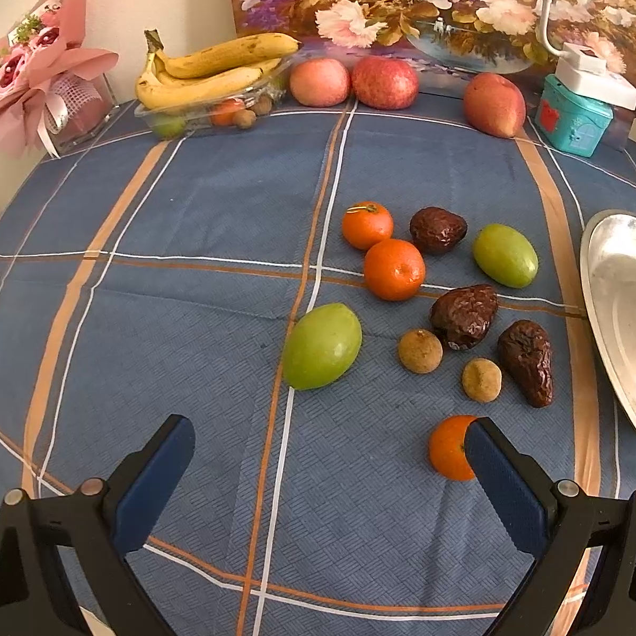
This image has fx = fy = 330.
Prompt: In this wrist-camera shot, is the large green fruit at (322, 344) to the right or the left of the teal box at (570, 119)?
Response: Left

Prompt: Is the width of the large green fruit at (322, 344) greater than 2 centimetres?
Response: Yep

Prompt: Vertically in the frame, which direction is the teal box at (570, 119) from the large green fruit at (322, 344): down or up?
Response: Up

